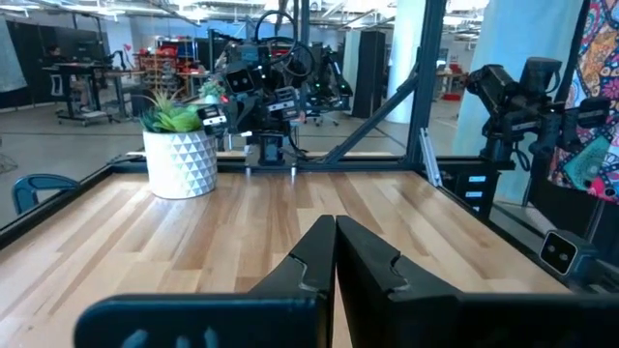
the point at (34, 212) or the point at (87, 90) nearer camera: The point at (34, 212).
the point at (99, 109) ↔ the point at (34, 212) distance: 215 inches.
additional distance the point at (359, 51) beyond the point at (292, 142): 161 inches.
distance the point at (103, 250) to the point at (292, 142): 18 inches.
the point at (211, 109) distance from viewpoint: 23 inches.
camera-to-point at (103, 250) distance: 17 inches.
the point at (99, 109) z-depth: 195 inches.
